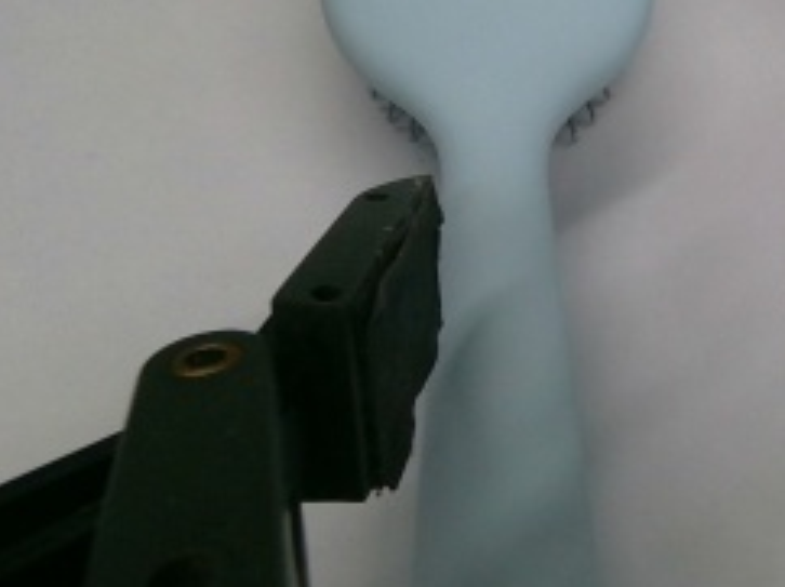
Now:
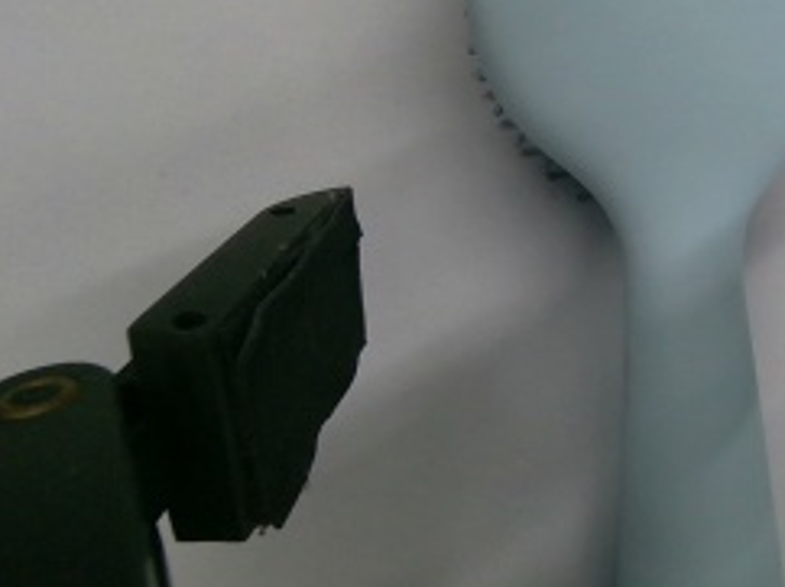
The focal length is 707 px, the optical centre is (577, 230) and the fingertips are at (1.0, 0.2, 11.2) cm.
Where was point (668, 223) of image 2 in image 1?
[475, 140]
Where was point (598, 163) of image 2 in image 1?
[419, 92]
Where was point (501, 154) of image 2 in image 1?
[379, 131]
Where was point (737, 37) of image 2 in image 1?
out of view
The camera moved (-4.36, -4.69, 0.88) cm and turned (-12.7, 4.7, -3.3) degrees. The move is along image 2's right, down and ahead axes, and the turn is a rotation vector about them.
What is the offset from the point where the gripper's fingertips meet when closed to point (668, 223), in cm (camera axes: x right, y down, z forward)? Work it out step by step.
In image 1: (475, 140)
Lens distortion: small
Without the rotation = (475, 140) rotated by (12.7, -4.7, 3.3) degrees = (418, -38)
Shift in y = -38 - 223 = -261 px
Pixels from centre = -38 - 230 = -268 px
Depth = (focal length * move down - pixels from centre * move ahead) / shift = (707 * (-4.69) - (-268) * 0.88) / (-261) = (-3315.83 - (-235.84)) / (-261) = -3079.99 / (-261) = 11.8 cm
Right of the camera = (x - centre x) * depth / focal length = (668 - 577) * 11.8 / 707 = 1.5 cm
Down from the camera = (y - centre y) * depth / focal length = (223 - 230) * 11.8 / 707 = -0.1 cm
Offset = (right, down, depth) - fingertips = (1.5, -0.1, 11.8) - (1.0, 0.2, 11.2) = (0.5, -0.3, 0.6) cm
Between the fingers? maybe
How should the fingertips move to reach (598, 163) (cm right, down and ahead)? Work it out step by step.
In image 1: (419, 92)
Lens distortion: small
Without the rotation = (419, 92) rotated by (12.7, -4.7, 3.3) degrees = (356, -98)
Shift in y = -98 - 163 = -261 px
Pixels from centre = -98 - 230 = -328 px
Depth = (focal length * move down - pixels from centre * move ahead) / shift = (707 * (-4.69) - (-328) * 0.88) / (-261) = (-3315.83 - (-288.64)) / (-261) = -3027.19 / (-261) = 11.6 cm
Right of the camera = (x - centre x) * depth / focal length = (598 - 577) * 11.6 / 707 = 0.3 cm
Down from the camera = (y - centre y) * depth / focal length = (163 - 230) * 11.6 / 707 = -1.1 cm
Offset = (right, down, depth) - fingertips = (0.3, -1.1, 11.6) - (1.0, 0.2, 11.2) = (-0.7, -1.3, 0.4) cm
Between the fingers? maybe
